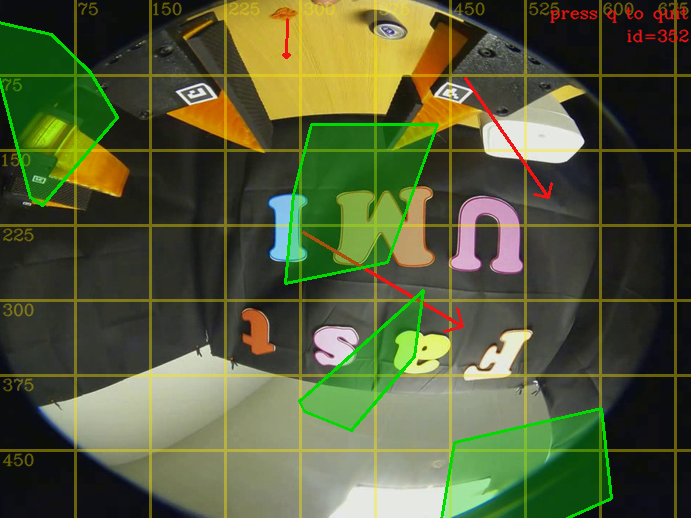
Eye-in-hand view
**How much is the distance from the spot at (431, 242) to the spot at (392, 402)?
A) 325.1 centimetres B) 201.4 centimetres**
B

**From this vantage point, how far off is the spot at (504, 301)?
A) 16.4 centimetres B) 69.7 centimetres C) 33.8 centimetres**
B

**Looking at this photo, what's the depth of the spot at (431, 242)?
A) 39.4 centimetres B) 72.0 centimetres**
B

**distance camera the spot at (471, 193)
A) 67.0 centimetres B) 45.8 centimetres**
A

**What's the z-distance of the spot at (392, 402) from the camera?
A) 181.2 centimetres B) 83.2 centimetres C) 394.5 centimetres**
A

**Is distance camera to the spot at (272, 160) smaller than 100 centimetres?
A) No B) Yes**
B

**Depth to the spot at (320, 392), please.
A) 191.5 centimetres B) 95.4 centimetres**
A

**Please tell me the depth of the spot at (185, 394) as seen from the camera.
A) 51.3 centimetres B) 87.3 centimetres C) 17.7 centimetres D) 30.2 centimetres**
B

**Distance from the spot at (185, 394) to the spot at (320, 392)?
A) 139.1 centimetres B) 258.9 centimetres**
A

